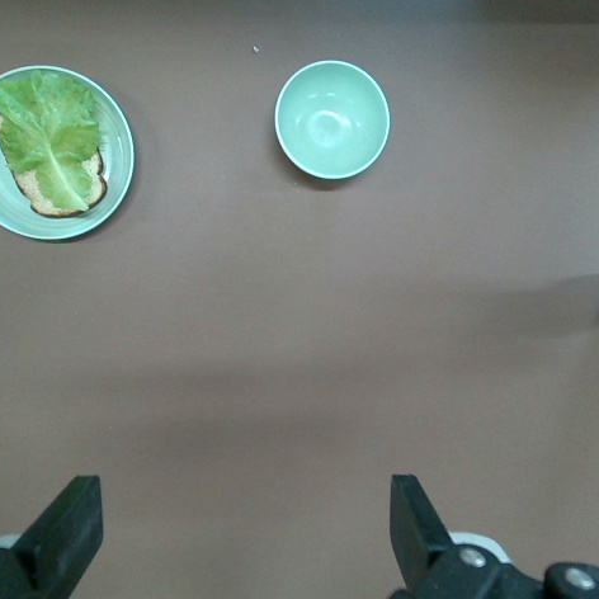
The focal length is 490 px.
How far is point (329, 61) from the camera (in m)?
0.56
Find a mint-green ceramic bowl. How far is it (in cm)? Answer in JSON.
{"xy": [331, 113], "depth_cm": 60.5}
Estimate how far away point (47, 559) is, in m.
0.12
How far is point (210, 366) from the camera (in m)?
0.63
